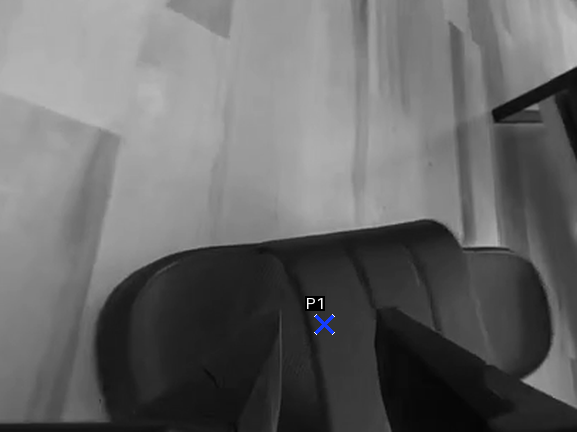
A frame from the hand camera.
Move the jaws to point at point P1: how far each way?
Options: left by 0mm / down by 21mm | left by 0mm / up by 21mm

left by 0mm / down by 21mm

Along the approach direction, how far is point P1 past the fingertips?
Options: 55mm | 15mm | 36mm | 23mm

36mm

